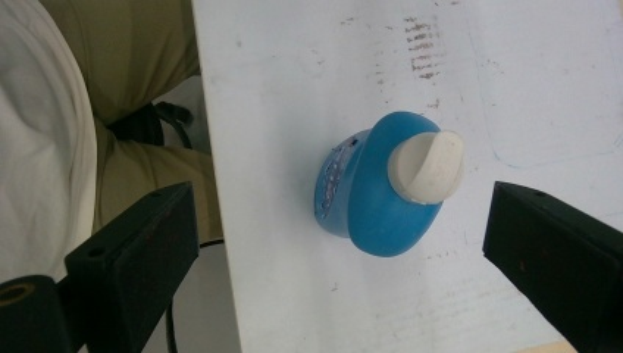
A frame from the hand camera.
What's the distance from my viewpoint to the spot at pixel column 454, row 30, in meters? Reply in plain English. The distance between the lens and the spot at pixel column 454, row 30 is 0.363 meters.
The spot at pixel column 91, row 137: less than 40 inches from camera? yes
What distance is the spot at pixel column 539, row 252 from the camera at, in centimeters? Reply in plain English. Seen from the camera, the spot at pixel column 539, row 252 lies at a depth of 7.7 centimeters.
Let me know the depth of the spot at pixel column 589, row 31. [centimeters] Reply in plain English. The spot at pixel column 589, row 31 lies at roughly 38.4 centimeters from the camera.
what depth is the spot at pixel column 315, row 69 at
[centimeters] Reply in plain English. The range from the camera to the spot at pixel column 315, row 69 is 33.9 centimeters.
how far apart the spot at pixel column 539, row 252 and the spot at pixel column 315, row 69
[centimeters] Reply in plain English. The distance from the spot at pixel column 539, row 252 to the spot at pixel column 315, row 69 is 29.8 centimeters.
